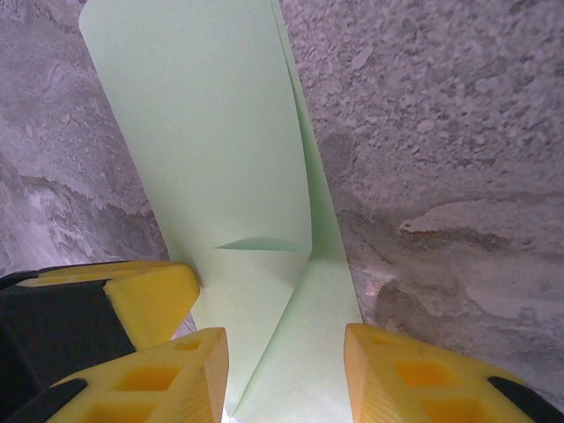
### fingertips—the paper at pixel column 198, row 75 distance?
About 8.7 centimetres.

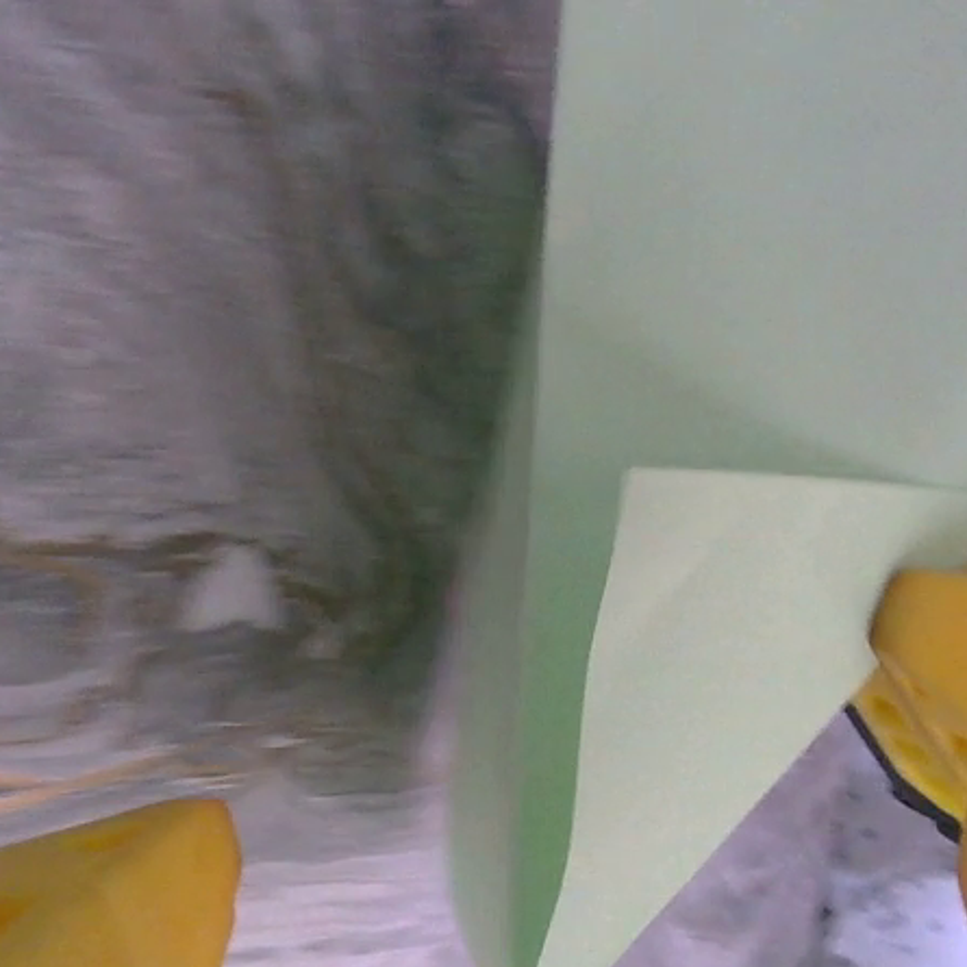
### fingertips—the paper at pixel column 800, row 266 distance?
About 10.2 centimetres.

